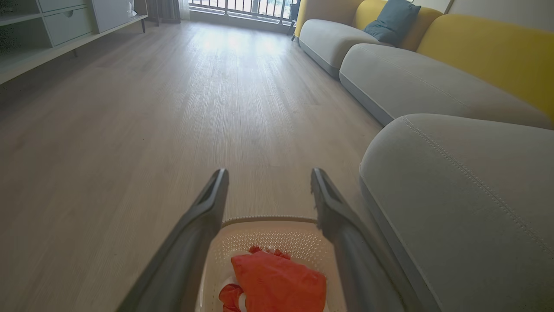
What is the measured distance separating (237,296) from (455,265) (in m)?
0.43

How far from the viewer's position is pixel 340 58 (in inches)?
65.42

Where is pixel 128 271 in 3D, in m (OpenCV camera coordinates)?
(-0.331, 0.277, 0.463)

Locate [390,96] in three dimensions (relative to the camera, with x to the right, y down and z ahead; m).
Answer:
(0.614, -0.281, 1.121)

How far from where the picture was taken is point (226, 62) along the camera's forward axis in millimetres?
1647

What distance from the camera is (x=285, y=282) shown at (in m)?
0.43

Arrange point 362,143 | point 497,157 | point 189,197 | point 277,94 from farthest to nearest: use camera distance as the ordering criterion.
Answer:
point 277,94 → point 362,143 → point 189,197 → point 497,157

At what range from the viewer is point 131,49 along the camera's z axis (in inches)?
61.31

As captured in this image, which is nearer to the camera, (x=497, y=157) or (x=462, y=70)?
(x=497, y=157)

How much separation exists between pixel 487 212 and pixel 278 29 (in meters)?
3.31

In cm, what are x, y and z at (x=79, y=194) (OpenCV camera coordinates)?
(-55.3, 12.8, 57.7)

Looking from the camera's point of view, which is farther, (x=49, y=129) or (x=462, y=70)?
(x=462, y=70)

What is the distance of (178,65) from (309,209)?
1.34 metres

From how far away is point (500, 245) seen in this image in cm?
32.5

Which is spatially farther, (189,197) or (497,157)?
(189,197)

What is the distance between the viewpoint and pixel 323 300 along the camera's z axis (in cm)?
44.3

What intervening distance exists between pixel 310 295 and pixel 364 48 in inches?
56.74

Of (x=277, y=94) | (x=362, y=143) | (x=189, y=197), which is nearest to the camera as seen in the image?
(x=189, y=197)

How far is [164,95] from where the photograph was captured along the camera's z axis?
1087 millimetres

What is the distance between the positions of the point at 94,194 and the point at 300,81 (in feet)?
4.53

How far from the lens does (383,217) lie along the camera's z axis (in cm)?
59.5

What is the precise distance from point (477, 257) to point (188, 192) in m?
0.69

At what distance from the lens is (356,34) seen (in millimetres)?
1688
